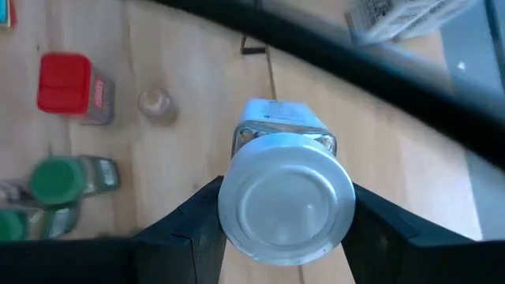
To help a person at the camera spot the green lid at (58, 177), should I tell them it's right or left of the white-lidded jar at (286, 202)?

left

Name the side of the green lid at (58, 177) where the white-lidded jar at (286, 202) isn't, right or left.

left

